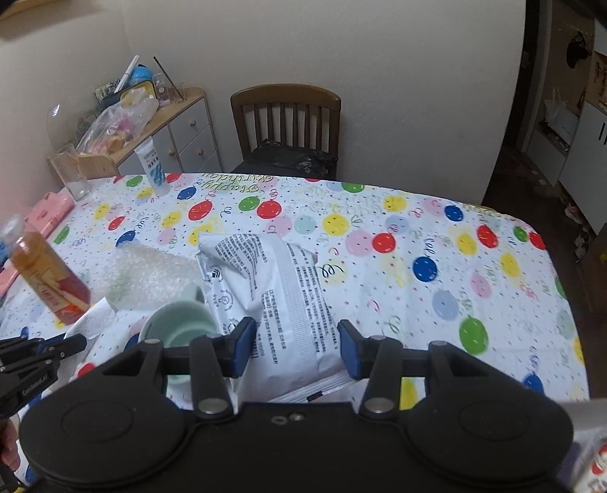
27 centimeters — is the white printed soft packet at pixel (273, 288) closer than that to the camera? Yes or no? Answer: Yes.
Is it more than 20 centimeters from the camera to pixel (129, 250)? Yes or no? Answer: Yes.
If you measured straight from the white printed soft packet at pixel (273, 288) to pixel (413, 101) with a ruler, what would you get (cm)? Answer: 106.6 centimeters.
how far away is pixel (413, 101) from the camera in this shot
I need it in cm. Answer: 88.6 centimeters.
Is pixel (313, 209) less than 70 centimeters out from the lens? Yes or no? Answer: Yes.
